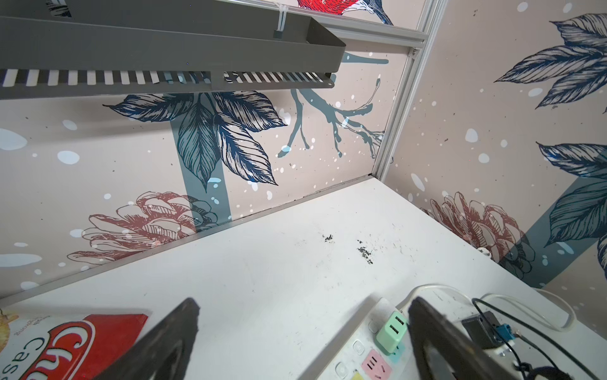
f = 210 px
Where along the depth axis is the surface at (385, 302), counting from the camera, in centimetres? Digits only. 38.9
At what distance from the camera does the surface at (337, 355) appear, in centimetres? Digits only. 31.6
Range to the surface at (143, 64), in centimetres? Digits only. 21.2
